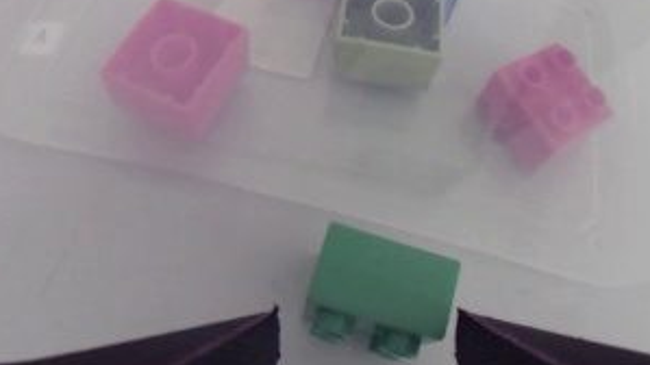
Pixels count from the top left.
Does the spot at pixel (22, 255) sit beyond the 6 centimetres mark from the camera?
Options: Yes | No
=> Yes
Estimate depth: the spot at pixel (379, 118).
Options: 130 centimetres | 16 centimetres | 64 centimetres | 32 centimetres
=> 16 centimetres
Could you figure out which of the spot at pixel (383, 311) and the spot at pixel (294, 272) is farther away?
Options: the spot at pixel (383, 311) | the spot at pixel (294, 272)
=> the spot at pixel (294, 272)
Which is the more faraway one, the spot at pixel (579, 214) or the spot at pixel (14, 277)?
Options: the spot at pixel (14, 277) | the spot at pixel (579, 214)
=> the spot at pixel (579, 214)
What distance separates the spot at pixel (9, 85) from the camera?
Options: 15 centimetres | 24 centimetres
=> 15 centimetres
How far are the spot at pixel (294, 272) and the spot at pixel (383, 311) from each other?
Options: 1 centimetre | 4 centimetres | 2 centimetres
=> 4 centimetres
